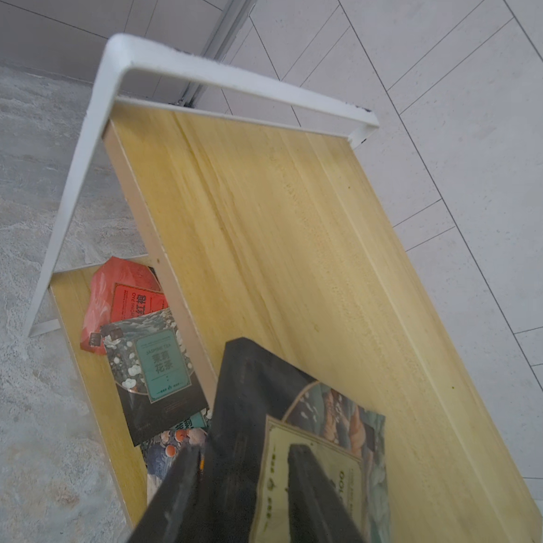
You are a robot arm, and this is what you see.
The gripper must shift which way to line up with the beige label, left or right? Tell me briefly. Right for the beige label.
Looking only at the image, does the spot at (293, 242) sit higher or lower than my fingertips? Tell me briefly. The spot at (293, 242) is higher in the image.
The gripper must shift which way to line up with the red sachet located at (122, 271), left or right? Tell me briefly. Left for the red sachet located at (122, 271).
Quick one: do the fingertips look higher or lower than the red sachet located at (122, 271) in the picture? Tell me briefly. The fingertips are lower in the picture.
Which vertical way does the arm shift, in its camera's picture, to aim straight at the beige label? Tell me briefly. Go down.
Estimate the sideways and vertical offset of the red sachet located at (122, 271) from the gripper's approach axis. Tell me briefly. Move 4.3 in to the left and 1.2 in down.
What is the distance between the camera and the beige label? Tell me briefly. It's roughly 4.1 in from the lens.
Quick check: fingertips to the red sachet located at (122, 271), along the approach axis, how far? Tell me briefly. The red sachet located at (122, 271) is 7.4 in ahead.
